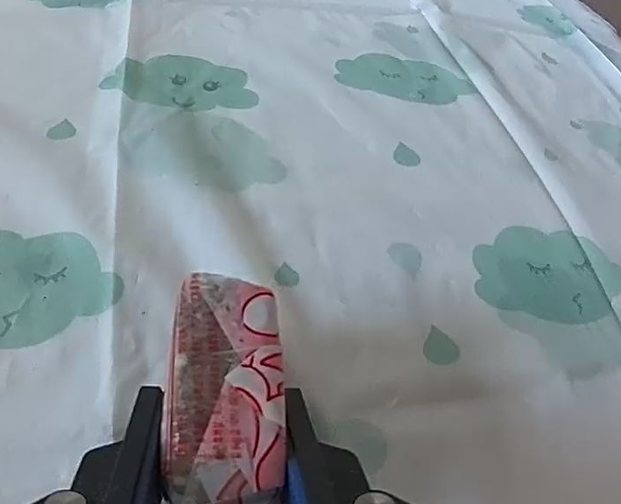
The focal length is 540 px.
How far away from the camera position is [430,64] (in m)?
0.266

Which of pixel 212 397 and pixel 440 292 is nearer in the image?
pixel 212 397

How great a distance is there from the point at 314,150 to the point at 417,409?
10.5 cm

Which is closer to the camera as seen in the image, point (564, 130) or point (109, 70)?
point (109, 70)

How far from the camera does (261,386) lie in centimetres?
10.1

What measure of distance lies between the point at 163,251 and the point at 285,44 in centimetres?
14.5

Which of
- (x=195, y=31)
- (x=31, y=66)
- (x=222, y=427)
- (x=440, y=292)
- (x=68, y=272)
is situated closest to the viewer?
(x=222, y=427)

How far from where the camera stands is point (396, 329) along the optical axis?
0.155 m

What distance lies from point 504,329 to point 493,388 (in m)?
0.022

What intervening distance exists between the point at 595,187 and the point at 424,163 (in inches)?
3.55

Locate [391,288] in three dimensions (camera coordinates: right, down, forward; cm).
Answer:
(2.5, 1.1, 16.5)

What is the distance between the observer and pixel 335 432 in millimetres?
131

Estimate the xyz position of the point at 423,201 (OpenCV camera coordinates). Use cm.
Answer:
(4.2, -1.8, 19.4)

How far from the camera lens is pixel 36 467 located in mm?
109

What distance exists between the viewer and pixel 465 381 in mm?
148

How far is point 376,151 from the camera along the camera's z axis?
0.683 feet

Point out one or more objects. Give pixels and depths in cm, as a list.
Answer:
- tablecloth [17,108]: 19.1 cm

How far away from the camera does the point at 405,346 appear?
15.2 cm
